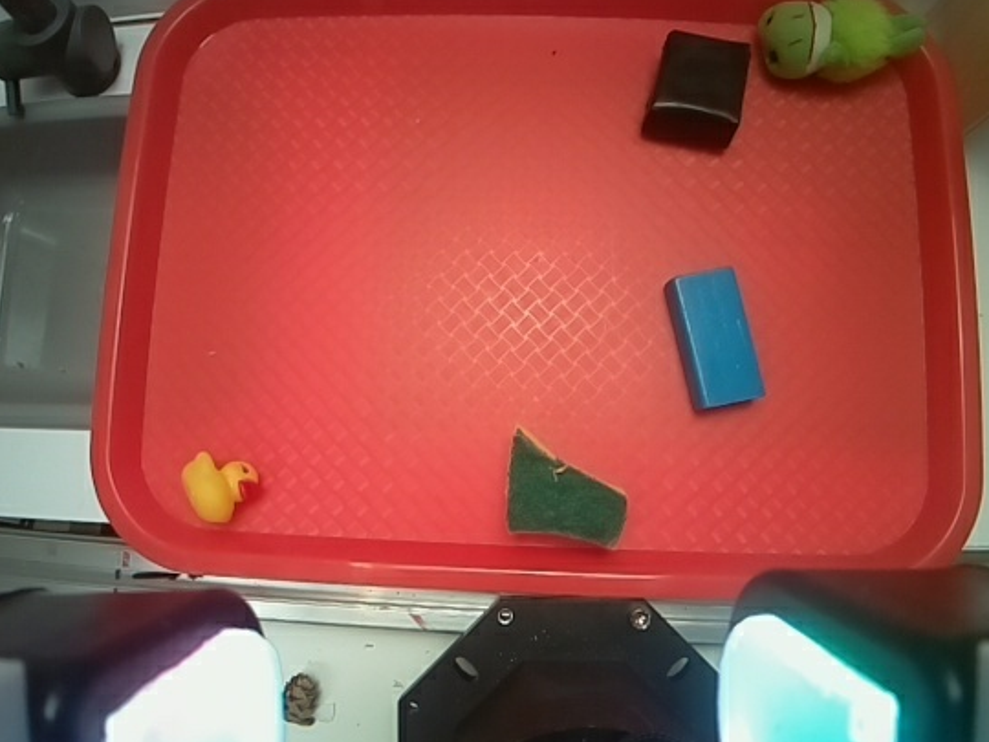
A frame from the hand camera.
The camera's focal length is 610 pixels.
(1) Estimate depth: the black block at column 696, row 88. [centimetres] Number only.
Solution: 29.3
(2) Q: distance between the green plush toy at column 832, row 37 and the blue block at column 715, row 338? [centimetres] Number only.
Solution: 16.8
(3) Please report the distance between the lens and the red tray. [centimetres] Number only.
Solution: 26.8
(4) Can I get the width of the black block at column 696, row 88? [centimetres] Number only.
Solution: 4.4
